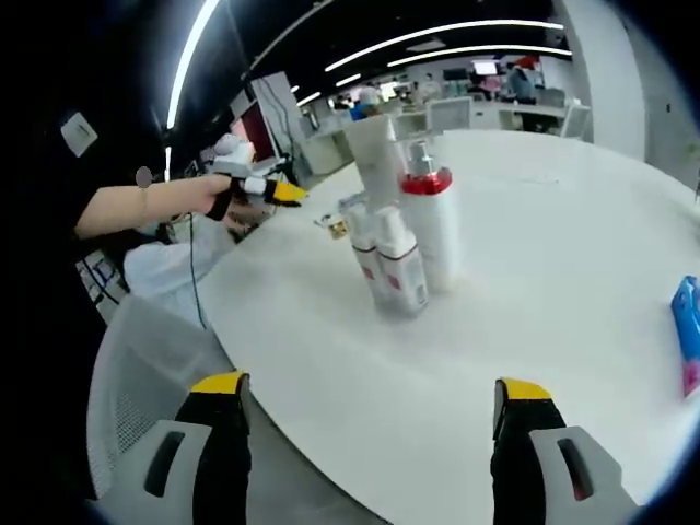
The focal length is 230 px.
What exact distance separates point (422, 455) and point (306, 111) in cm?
554.2

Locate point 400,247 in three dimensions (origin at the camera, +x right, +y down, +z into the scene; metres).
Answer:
(0.029, -0.019, 0.180)

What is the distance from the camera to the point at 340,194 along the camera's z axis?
589mm

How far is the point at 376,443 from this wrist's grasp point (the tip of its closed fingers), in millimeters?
88

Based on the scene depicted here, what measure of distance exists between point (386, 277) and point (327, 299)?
0.116 m

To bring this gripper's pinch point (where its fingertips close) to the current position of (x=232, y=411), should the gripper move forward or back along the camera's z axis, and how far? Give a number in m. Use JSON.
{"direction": "back", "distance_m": 0.063}

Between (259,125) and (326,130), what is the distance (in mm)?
3060

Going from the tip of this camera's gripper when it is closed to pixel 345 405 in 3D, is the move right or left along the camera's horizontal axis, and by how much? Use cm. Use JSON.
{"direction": "left", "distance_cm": 2.8}

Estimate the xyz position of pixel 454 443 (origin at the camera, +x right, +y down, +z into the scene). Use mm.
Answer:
(69, 132, 131)

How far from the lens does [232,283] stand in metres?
0.428

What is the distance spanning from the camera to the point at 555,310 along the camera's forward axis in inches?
6.91

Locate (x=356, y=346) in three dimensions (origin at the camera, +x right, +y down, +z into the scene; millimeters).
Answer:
(-8, 78, 233)

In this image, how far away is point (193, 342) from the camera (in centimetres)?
28.9

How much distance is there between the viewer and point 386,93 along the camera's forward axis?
3.736 m

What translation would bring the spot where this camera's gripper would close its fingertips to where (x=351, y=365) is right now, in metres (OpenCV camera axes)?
(-0.023, 0.038, 0.088)

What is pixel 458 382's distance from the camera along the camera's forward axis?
6.65 inches

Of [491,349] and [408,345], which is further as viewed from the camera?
[408,345]

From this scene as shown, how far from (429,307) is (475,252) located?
0.350 ft

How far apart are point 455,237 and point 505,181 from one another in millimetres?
331

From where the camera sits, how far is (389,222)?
0.173 metres

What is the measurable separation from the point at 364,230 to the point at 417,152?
0.079m

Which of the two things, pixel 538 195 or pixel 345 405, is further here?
pixel 538 195

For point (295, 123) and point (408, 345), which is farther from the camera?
point (295, 123)

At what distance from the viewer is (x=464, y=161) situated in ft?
1.761

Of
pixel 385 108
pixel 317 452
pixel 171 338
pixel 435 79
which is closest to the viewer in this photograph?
pixel 317 452

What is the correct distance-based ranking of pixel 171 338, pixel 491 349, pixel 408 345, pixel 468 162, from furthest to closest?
1. pixel 468 162
2. pixel 171 338
3. pixel 408 345
4. pixel 491 349

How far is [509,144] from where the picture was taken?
578 mm
